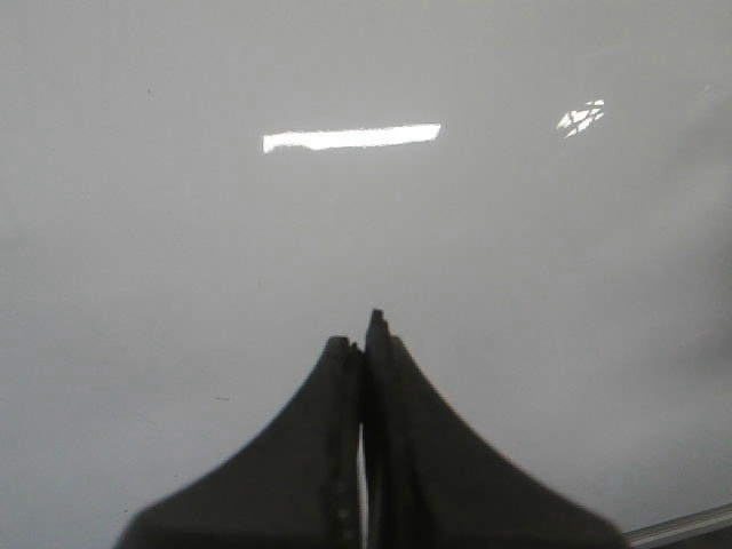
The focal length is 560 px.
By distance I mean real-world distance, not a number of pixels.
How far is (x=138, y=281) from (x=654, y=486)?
39.5cm

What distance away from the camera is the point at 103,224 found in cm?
31.5

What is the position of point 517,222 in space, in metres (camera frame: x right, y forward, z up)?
(0.100, 0.371, 0.018)

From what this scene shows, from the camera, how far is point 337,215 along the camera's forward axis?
0.34 metres

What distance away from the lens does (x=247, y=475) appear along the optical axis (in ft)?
0.22

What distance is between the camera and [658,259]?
397 millimetres

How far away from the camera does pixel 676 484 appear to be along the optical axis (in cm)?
42.9

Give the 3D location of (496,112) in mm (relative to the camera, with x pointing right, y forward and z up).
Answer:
(83, 360, 87)

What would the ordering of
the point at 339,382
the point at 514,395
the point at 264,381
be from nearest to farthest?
1. the point at 339,382
2. the point at 264,381
3. the point at 514,395

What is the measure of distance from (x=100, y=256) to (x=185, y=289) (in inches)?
1.94

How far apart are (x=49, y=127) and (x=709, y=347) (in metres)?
0.46

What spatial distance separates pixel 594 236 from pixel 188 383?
0.28 m

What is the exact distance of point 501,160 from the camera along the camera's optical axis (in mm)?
364

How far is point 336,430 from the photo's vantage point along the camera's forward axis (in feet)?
0.28

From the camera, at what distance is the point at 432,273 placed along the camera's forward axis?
363 mm

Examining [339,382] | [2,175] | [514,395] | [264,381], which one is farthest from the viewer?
[514,395]

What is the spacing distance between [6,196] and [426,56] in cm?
25.0

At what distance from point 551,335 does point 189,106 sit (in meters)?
0.28

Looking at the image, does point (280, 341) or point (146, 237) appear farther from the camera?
point (280, 341)

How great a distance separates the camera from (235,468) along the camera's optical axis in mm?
69

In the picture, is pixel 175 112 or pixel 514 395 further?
pixel 514 395

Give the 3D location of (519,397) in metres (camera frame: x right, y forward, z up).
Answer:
(0.105, 0.387, -0.102)

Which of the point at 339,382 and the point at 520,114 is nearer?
the point at 339,382
